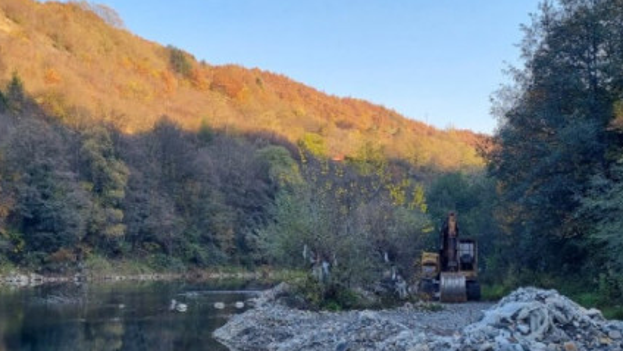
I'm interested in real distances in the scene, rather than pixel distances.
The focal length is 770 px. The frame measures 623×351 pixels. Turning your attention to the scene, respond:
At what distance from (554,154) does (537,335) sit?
1817 cm

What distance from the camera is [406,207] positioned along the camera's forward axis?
111ft

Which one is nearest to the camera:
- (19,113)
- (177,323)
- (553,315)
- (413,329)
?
(553,315)

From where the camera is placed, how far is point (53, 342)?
917 inches

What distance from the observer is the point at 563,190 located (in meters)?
30.6

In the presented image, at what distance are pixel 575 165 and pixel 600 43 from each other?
17.9 ft

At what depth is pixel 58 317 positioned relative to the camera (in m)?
30.7

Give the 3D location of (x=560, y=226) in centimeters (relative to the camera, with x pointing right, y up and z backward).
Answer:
(1003, -212, -3095)

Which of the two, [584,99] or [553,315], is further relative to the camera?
[584,99]

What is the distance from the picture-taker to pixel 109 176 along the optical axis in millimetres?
70021

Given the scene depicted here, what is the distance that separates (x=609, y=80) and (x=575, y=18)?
2.95 metres

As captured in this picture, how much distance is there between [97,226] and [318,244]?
43176 millimetres

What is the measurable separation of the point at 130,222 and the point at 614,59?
5062 cm

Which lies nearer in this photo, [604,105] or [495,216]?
[604,105]

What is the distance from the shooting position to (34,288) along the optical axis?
50.6m

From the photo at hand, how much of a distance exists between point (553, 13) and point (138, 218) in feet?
159

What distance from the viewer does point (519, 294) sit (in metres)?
15.1

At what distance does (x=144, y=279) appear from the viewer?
66495mm

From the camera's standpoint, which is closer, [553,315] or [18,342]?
[553,315]

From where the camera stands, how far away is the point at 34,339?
23.9 m

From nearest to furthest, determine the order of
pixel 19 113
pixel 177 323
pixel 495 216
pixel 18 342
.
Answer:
pixel 18 342 → pixel 177 323 → pixel 495 216 → pixel 19 113

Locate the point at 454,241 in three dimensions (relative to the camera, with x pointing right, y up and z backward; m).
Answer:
(6.39, -3.00, -34.21)

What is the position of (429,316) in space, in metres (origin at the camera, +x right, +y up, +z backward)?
(3.74, -4.49, -24.05)
